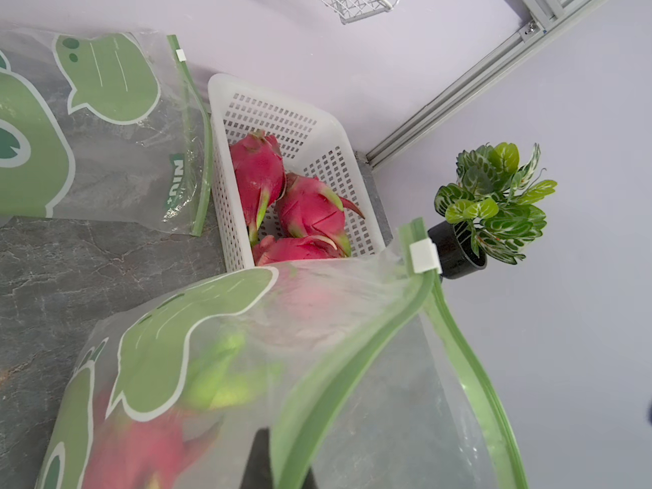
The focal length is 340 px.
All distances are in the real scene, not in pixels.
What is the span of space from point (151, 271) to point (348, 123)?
1.810ft

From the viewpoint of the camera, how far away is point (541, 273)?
662mm

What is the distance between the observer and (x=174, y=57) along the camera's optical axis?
0.411 meters

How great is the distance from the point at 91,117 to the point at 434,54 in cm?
60.6

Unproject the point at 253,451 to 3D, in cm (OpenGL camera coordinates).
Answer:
(-1.8, -4.8, -8.1)

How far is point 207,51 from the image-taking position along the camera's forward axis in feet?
1.656

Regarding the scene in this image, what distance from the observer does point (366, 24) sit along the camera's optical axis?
57.1cm

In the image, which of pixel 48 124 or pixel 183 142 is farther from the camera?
pixel 183 142

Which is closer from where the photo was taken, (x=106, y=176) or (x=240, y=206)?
(x=106, y=176)

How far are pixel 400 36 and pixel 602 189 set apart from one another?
399 millimetres

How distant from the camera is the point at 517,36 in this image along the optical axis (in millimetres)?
701

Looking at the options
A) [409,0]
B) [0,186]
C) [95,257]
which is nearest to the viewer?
[0,186]

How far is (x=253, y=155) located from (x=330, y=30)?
0.846 ft

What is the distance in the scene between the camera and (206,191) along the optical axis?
0.423 m

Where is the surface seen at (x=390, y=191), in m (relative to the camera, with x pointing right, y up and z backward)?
(0.148, 0.121, -0.874)

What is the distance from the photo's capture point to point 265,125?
542 mm

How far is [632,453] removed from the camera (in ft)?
1.877

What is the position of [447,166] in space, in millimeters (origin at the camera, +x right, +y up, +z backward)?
(251, 156, -791)

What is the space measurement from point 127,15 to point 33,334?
1.282 ft

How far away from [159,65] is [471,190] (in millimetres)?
473

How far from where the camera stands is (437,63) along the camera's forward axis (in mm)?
706

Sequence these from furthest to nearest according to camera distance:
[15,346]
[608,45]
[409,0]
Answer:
1. [608,45]
2. [409,0]
3. [15,346]

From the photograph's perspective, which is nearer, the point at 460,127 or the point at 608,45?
the point at 608,45
